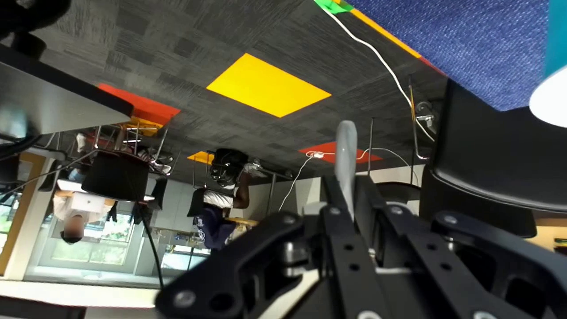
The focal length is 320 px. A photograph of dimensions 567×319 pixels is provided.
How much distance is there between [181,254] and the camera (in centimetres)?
537.8

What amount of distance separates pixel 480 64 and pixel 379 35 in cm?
116.0

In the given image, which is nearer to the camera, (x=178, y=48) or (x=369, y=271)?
(x=369, y=271)

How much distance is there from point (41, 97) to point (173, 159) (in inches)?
148.21

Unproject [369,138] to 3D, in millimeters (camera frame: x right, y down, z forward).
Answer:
(646, -172, 2512)

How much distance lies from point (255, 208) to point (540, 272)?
430.6cm

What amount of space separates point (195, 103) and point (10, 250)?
150.84 inches

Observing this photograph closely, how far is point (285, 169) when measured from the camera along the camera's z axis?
151.93 inches

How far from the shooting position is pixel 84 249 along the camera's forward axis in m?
4.822

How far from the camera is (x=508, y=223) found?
44.43 inches

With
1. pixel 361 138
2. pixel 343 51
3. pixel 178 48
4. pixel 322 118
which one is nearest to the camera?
pixel 343 51

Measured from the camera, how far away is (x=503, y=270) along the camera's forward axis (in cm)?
10.2

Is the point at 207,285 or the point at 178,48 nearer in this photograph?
the point at 207,285

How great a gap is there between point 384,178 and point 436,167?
264.8 centimetres

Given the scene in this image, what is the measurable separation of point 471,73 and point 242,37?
4.355 ft

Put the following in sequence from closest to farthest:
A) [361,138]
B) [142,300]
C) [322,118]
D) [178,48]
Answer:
[178,48] < [322,118] < [361,138] < [142,300]

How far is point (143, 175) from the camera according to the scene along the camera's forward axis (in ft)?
8.942

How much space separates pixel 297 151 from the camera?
122.52 inches

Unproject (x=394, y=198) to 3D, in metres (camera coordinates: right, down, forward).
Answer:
(0.761, 0.266, 2.273)

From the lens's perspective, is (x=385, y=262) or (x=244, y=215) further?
(x=244, y=215)

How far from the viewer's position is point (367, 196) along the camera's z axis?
14.3 centimetres

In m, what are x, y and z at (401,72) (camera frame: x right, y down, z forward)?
(0.577, -0.439, 1.625)

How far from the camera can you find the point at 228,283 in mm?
89
